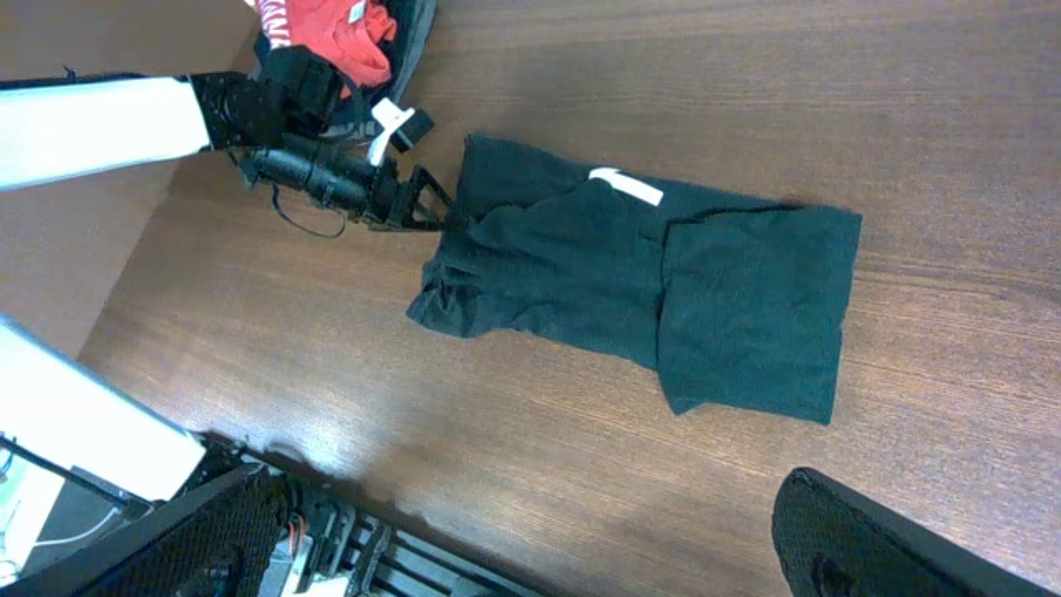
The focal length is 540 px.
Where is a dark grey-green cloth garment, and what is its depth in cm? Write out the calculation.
Pixel: (693, 287)
Endpoints: (439, 244), (840, 328)
Apparent size = √((840 − 439)² + (328 − 244)²) = 410 px
True size ≈ 37.3 cm
Depth = focal length × true size / apparent size = 540 × 37.3 / 410 = 49.1 cm
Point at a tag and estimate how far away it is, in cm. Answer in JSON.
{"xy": [620, 181], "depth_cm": 55.1}
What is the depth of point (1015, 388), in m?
0.383
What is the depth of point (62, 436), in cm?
36.9
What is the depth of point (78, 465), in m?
0.381
